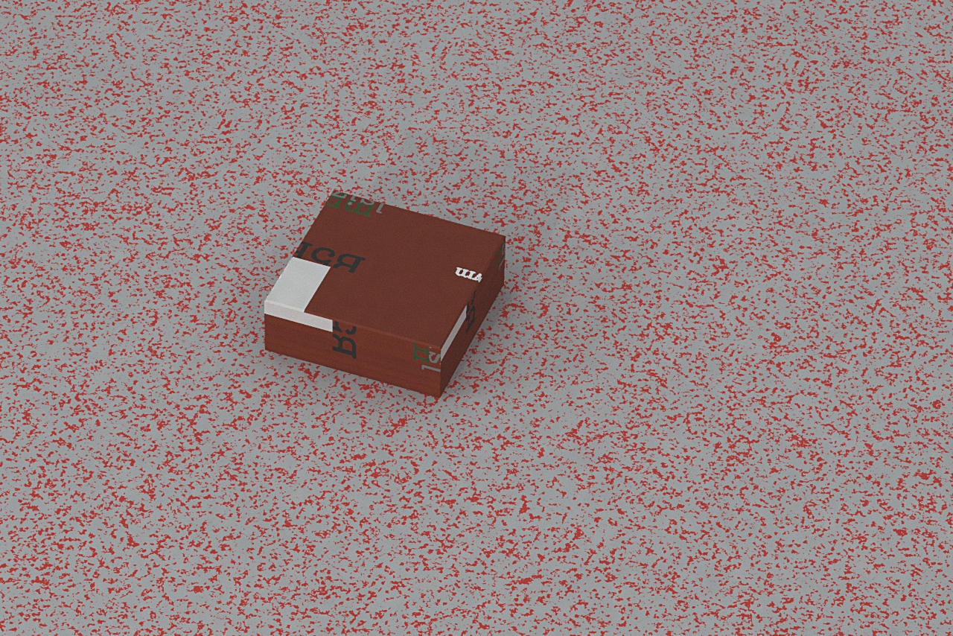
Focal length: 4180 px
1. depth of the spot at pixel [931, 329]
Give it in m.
about 1.76 m
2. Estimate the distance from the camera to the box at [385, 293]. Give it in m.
about 1.73 m
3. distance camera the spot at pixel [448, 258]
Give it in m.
about 1.75 m
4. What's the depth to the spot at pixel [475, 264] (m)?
about 1.74 m
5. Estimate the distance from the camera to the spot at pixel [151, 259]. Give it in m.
about 1.79 m
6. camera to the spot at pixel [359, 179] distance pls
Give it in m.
about 1.83 m
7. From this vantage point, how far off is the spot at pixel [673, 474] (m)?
about 1.70 m
